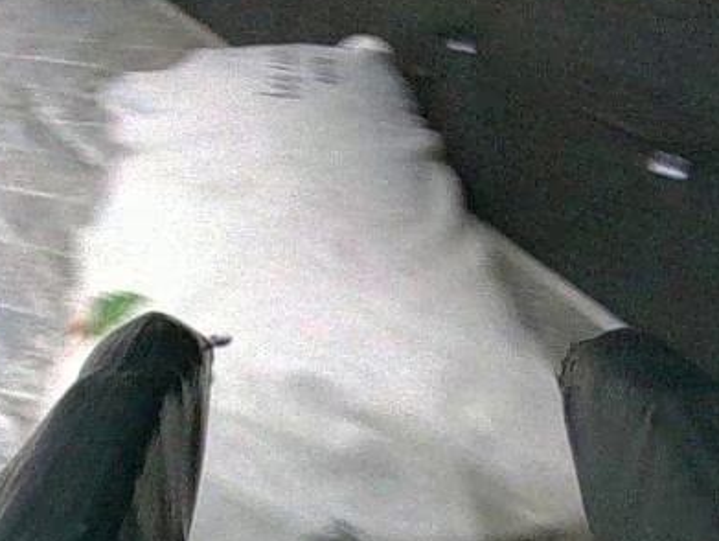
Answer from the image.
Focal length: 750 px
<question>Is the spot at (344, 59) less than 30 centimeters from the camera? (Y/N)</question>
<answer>N</answer>
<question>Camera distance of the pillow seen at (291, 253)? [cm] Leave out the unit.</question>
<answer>50.6</answer>
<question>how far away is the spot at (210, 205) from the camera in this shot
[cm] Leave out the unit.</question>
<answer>55.5</answer>
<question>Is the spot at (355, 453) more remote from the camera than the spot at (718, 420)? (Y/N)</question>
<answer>Y</answer>
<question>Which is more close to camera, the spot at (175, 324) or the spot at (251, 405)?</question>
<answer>spot at (175, 324)</answer>
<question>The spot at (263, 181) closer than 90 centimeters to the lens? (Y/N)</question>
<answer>Y</answer>
